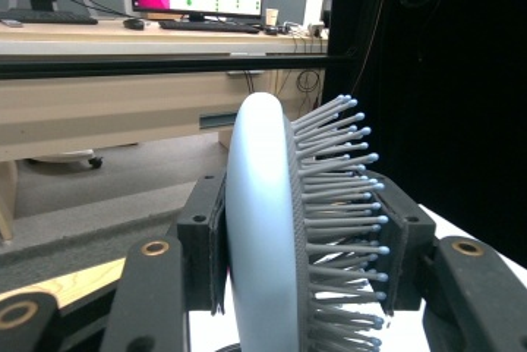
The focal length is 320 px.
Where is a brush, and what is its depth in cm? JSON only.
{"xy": [303, 298], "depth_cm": 7.3}
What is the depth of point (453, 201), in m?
1.244
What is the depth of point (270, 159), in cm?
7.8
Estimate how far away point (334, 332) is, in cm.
8.0
